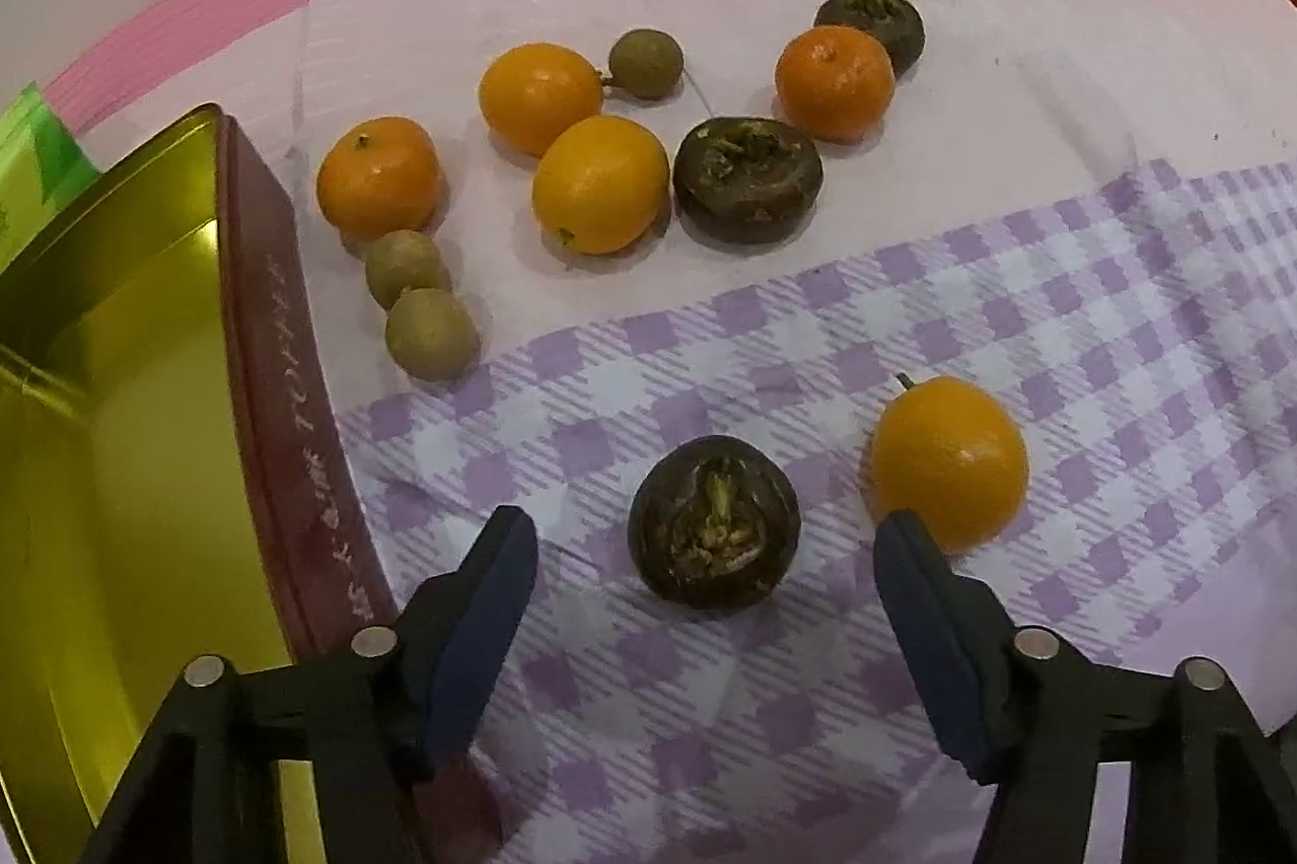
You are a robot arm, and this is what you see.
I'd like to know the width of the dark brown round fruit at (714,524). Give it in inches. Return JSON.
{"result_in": 1.4}
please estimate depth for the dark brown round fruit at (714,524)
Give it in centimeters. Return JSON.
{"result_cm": 12.4}
